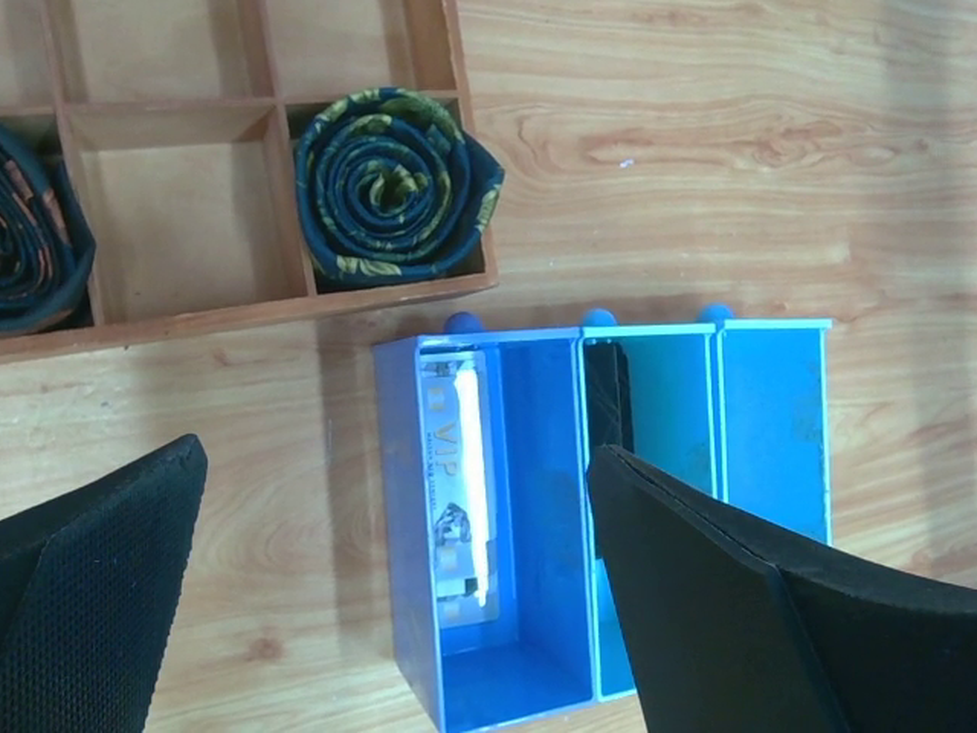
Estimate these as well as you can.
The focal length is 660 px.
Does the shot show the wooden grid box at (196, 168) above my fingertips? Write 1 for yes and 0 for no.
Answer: 1
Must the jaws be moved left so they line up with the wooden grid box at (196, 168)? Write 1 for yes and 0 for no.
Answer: 1
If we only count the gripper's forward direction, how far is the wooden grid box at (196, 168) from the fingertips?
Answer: 185 millimetres
